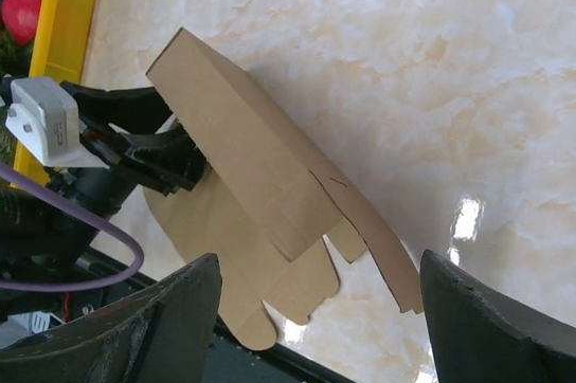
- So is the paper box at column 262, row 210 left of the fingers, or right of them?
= left
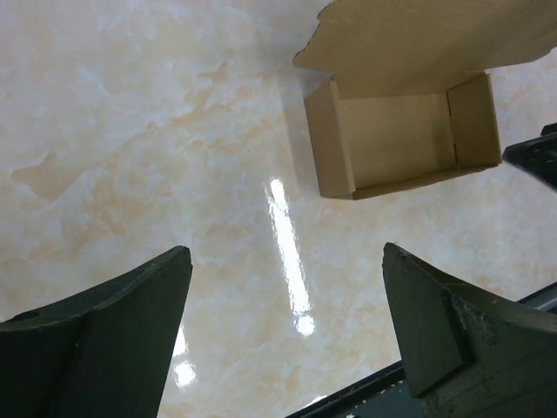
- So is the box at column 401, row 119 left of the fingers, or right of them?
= right
